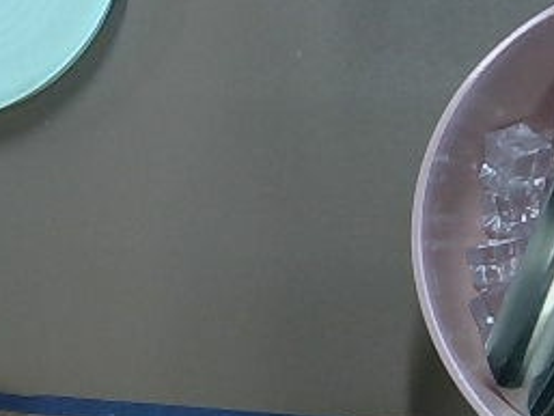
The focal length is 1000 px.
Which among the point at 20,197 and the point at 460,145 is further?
the point at 20,197

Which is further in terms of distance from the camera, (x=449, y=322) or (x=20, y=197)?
(x=20, y=197)

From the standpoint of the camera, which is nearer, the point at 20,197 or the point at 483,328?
the point at 483,328

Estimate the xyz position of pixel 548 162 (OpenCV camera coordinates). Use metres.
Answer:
(0.112, -0.019, 0.416)

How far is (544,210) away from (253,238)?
156mm

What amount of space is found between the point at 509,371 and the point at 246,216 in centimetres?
15.9

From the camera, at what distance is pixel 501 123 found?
41.8 cm

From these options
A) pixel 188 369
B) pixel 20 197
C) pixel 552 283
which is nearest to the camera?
pixel 552 283

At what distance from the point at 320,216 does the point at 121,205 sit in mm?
101

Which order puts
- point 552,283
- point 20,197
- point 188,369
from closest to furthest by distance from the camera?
point 552,283 → point 188,369 → point 20,197

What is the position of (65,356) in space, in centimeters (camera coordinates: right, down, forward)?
(-10.4, 7.4, 48.9)

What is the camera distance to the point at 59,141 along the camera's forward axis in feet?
1.684

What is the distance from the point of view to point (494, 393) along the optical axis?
37.1 centimetres

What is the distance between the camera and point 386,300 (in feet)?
1.531

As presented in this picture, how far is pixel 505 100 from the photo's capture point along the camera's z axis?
40.9cm

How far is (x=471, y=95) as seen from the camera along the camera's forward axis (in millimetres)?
386

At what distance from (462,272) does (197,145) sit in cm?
16.2

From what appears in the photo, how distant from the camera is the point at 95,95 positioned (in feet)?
1.689

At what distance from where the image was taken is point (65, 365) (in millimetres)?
488

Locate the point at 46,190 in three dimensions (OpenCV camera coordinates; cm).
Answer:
(-11.8, -0.9, 50.9)

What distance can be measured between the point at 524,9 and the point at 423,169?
0.486 ft

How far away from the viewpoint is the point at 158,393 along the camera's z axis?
477mm

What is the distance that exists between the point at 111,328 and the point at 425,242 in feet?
0.602
